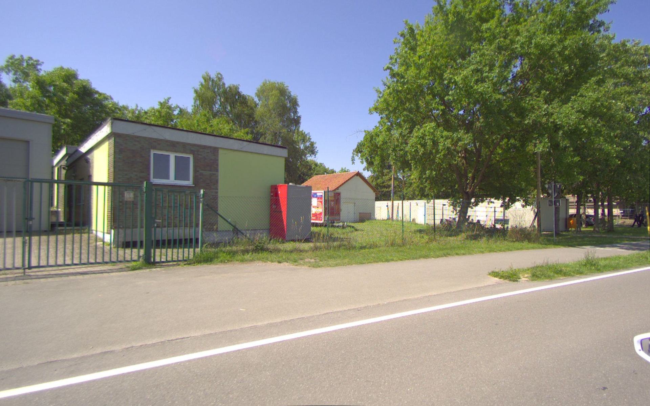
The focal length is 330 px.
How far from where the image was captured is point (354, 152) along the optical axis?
810 inches

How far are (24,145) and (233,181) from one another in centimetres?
822

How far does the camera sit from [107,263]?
806cm

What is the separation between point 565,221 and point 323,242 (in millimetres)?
30566

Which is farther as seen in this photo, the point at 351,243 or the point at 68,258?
the point at 351,243

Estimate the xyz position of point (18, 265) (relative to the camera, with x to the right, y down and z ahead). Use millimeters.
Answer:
(-6921, 1289, 7475)

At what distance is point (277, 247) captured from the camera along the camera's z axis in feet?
32.5

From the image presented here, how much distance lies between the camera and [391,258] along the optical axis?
9.22 m

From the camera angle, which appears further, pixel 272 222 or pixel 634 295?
pixel 272 222

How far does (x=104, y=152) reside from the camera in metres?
11.1

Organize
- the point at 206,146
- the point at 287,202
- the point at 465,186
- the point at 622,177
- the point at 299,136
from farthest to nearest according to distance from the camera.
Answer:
the point at 299,136 → the point at 622,177 → the point at 465,186 → the point at 287,202 → the point at 206,146

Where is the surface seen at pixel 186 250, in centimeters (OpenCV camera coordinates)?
(-430, 130, 1011)

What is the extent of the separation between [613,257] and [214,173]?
13.5 metres

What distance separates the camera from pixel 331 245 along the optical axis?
1048 centimetres

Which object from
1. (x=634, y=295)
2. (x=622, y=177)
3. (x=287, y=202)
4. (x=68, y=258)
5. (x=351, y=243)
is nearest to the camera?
(x=634, y=295)

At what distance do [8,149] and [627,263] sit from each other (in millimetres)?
21063

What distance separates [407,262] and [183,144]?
8692mm

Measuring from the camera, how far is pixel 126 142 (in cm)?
1075

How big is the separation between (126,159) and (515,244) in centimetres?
1421

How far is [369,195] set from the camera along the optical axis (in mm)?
37094

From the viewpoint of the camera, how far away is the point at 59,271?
706cm

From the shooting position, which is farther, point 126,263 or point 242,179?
point 242,179

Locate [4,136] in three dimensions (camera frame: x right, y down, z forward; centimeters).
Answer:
(-1226, -251, 1266)
